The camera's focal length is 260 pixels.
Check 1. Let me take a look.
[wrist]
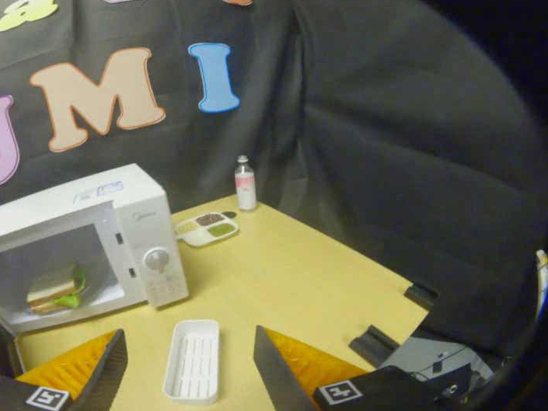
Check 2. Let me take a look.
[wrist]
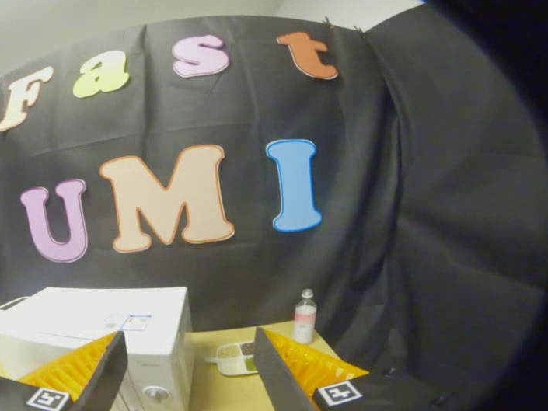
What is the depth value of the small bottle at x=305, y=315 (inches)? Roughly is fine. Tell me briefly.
Estimated at 25 in.
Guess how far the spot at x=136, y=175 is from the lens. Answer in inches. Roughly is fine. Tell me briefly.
25 in or so.
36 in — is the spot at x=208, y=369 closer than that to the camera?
Yes
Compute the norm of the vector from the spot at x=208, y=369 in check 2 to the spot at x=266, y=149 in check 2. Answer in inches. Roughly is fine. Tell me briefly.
roughly 29 in
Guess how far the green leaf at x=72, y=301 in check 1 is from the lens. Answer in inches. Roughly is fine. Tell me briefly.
12 in or so.
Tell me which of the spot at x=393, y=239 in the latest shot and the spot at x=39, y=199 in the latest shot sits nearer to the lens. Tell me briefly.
Going with the spot at x=39, y=199 in the latest shot.
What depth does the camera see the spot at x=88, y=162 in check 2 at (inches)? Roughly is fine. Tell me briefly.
23 in from the camera.
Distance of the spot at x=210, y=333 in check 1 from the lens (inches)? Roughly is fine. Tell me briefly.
About 14 in from the camera.
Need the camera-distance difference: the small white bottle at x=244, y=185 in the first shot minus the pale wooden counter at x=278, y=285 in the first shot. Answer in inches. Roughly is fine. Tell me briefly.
Close to 11 in.
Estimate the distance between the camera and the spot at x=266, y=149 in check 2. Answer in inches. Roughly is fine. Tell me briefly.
Close to 30 in.
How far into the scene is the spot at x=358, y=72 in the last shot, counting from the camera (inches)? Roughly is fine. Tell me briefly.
34 in.
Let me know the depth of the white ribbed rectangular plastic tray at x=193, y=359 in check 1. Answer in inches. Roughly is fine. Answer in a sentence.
It's about 12 in away.
